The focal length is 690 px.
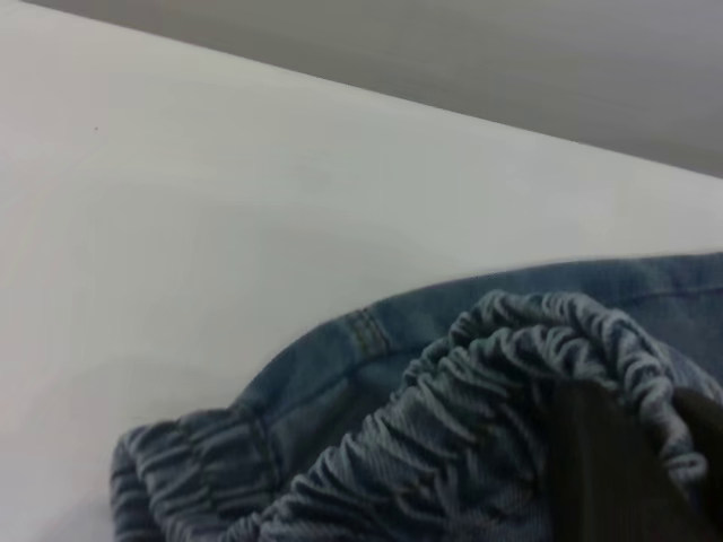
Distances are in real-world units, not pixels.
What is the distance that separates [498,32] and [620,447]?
0.316 meters

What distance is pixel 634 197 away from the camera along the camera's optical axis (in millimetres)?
355

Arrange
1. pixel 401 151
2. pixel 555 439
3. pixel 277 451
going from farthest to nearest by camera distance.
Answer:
pixel 401 151 > pixel 277 451 > pixel 555 439

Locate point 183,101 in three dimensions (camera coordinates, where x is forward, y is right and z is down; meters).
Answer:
(0.308, -0.082, -0.079)

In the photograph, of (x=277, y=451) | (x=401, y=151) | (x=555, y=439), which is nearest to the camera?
(x=555, y=439)

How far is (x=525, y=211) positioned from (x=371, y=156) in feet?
0.258

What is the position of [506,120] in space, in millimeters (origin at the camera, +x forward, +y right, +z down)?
(425, 84, -98)

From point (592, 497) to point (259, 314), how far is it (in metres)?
0.195

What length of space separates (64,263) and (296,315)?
88 mm

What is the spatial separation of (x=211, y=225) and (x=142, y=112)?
2.44 inches

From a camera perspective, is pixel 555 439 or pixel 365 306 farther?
pixel 365 306

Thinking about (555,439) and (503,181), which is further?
(503,181)

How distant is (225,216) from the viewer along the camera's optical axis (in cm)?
28.7

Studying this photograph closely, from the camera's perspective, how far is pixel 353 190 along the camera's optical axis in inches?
12.22

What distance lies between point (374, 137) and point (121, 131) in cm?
11.2

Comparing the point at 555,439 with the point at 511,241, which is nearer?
the point at 555,439

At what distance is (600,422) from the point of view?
0.362 ft

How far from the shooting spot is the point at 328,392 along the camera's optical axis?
0.255m

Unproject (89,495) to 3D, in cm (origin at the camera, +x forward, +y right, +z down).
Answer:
(22.6, -9.0, 7.0)

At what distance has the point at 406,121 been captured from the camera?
0.338 metres

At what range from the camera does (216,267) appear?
0.902 ft

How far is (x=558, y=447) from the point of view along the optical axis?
12.1 cm

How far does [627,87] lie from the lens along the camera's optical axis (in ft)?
1.326
